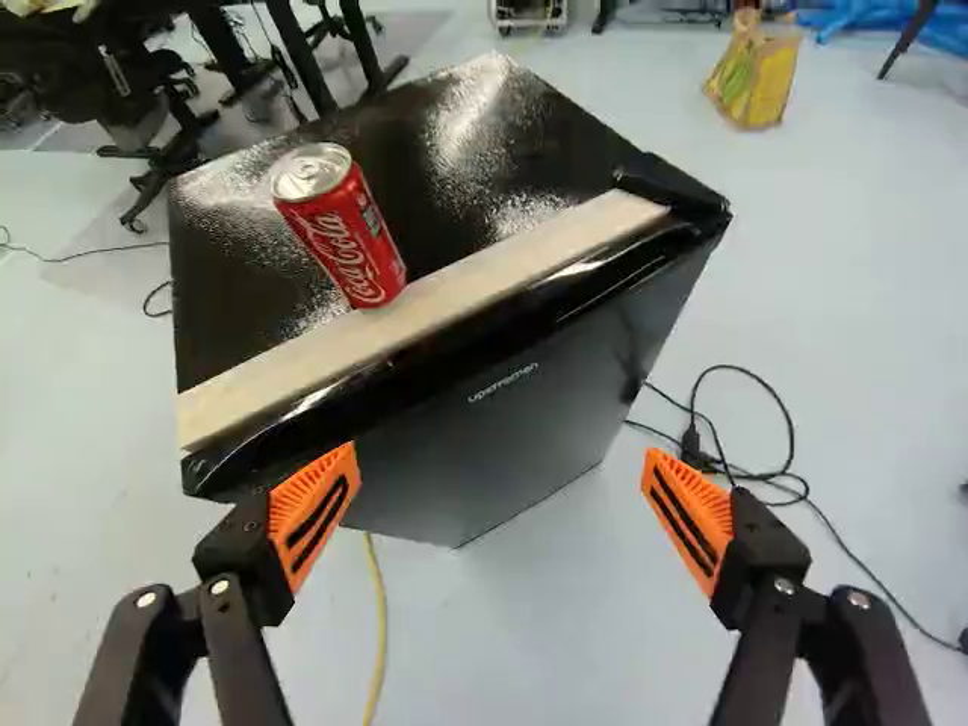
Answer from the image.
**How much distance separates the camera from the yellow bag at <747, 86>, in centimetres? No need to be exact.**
156 cm

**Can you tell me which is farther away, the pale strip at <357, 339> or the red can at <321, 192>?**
The pale strip

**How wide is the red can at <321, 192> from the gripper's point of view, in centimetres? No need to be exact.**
5 cm

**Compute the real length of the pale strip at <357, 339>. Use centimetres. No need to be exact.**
42 cm

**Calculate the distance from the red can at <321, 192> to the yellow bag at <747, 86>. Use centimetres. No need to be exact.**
216 cm

